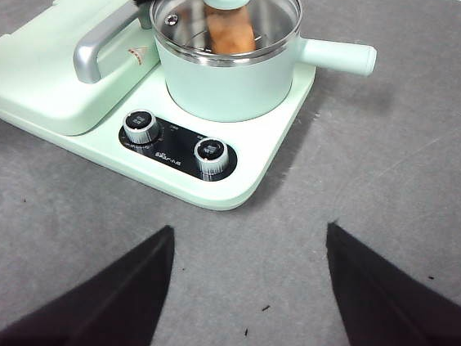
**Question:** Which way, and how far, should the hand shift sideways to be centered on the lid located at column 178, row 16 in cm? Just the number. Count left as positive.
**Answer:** 7.8

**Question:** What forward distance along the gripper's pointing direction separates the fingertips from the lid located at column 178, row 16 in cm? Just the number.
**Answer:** 33.0

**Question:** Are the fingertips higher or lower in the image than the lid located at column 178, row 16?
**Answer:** lower

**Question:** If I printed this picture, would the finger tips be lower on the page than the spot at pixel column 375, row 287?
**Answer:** no

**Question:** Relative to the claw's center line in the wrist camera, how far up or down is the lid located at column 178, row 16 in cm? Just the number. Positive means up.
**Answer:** 6.0

